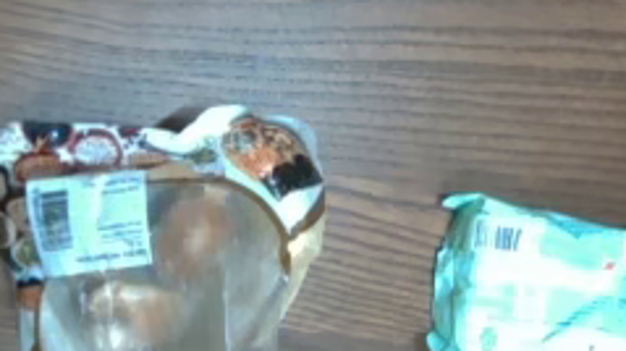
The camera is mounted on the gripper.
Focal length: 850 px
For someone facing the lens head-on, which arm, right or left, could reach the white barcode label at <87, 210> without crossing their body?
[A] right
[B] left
[A] right
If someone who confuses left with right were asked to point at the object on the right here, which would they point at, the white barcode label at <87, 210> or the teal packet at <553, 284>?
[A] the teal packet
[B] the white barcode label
[B] the white barcode label
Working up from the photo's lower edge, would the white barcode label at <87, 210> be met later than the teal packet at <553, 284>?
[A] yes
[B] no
[A] yes
